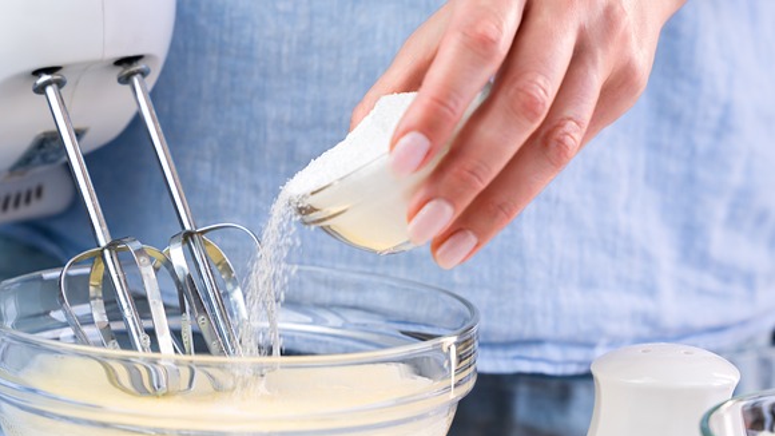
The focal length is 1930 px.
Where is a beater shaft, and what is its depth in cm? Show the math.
Pixel: (191, 234)
Endpoints: (130, 60), (226, 355)
Size in the image = √((226 - 130)² + (355 - 60)²) = 310 px
True size ≈ 14.6 cm
Distance = focal length × true size / size in the image = 1930 × 14.6 / 310 = 90.9 cm
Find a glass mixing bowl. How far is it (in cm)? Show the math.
Pixel: (234, 416)
Endpoints: (2, 424), (467, 392)
Size in the image = √((467 - 2)² + (424 - 392)²) = 466 px
True size ≈ 20.5 cm
Distance = focal length × true size / size in the image = 1930 × 20.5 / 466 = 84.9 cm
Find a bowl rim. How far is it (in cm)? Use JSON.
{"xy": [235, 360], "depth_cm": 80.7}
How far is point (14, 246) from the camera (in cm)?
118.4
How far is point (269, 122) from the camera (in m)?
1.082
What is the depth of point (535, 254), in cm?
107.8
